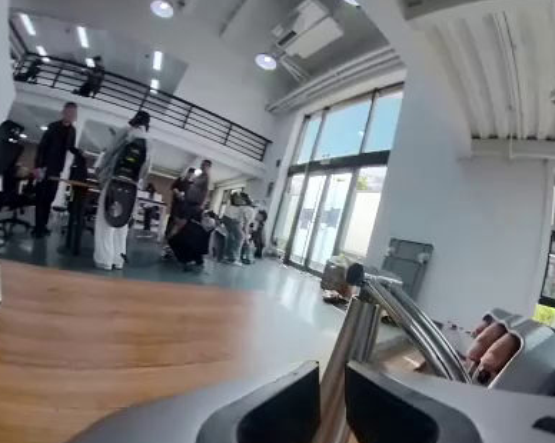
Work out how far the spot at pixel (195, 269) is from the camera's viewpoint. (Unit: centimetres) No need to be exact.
Approximately 286 centimetres.
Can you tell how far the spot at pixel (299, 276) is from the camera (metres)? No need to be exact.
That's 4.03 metres.
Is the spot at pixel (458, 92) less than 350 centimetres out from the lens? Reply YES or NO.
YES
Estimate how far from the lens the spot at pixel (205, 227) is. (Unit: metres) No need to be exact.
The camera is 2.91 metres from the spot at pixel (205, 227).
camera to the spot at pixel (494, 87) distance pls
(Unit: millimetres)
I'd say 1245 millimetres.
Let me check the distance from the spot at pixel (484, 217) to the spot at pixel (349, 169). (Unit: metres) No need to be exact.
Straight line: 2.82 metres.
